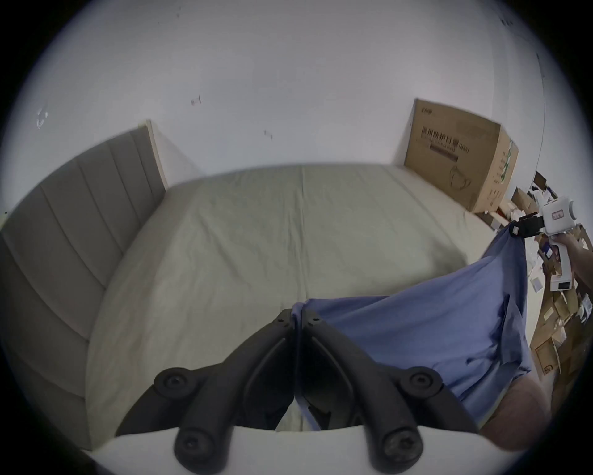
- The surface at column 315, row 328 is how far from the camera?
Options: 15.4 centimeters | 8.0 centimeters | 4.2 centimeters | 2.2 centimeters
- 8.0 centimeters
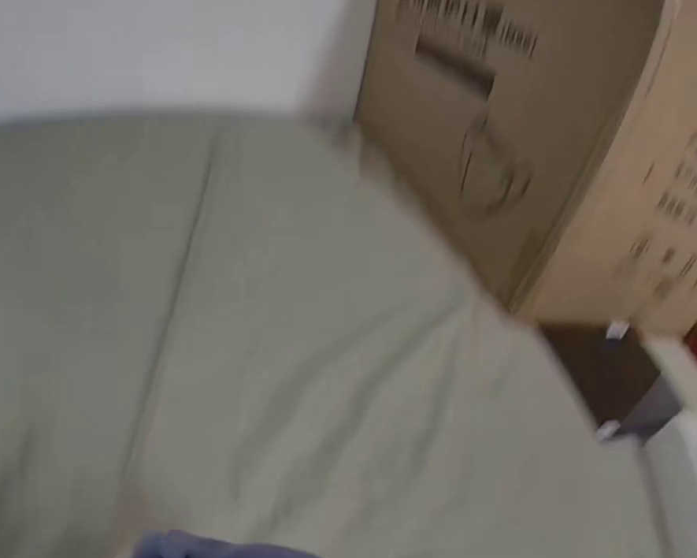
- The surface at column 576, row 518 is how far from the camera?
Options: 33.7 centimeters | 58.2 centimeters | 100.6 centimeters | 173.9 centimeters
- 33.7 centimeters
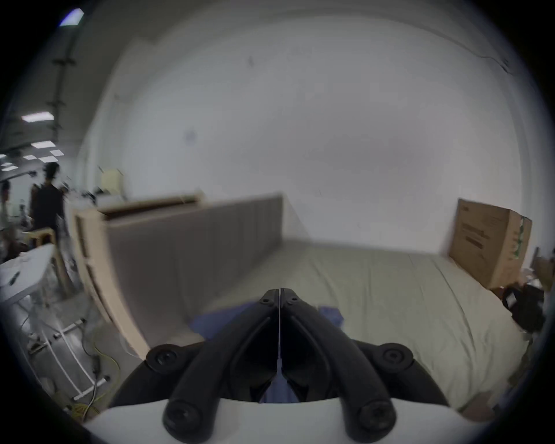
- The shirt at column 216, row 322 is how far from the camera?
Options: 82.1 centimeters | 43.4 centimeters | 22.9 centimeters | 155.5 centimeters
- 43.4 centimeters
